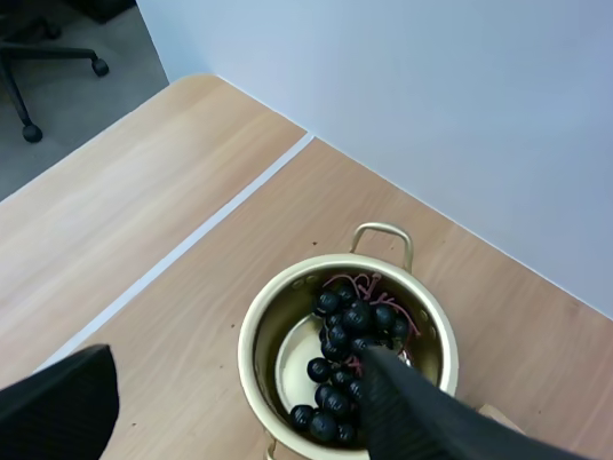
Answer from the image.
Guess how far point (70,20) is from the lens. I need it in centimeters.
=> 199.2 cm
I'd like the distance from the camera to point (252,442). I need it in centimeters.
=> 36.6 cm
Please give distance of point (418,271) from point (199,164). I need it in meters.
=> 0.285 m
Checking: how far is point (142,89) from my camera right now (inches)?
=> 66.8 in
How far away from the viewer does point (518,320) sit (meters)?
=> 0.416 m
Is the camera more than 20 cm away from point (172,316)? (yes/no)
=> Yes
